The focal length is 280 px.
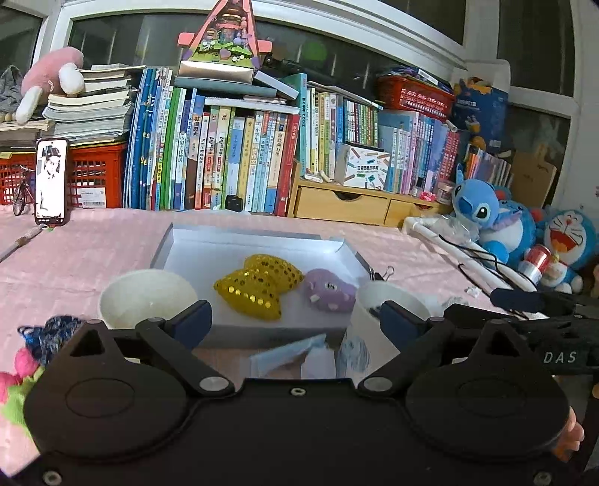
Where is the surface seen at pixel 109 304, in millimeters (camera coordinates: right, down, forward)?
(-133, 49, 161)

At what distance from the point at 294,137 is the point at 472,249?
1.587ft

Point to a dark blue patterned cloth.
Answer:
(49, 333)

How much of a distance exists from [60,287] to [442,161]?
91.0 centimetres

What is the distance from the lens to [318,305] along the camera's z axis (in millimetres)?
319

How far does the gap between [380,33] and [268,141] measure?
20.38 inches

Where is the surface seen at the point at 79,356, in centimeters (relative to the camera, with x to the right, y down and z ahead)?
(-6.9, 3.8, 6.1)

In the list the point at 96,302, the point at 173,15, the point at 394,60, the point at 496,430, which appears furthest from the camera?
the point at 394,60

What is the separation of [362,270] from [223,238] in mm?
224

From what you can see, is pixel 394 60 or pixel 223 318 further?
pixel 394 60

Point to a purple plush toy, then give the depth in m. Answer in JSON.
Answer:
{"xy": [330, 292], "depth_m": 0.321}

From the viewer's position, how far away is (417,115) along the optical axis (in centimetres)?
64.0

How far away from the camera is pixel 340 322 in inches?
12.18

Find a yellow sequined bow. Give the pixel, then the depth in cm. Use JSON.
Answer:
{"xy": [258, 286], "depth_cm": 30.5}

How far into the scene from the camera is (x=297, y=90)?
0.559 meters

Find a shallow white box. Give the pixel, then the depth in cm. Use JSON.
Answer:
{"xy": [195, 247], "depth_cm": 41.3}

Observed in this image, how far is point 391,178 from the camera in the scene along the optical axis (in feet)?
2.227

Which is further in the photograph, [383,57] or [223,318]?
[383,57]

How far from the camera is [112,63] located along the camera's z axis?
58.4cm

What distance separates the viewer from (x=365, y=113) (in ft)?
2.114

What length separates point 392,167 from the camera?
2.194ft
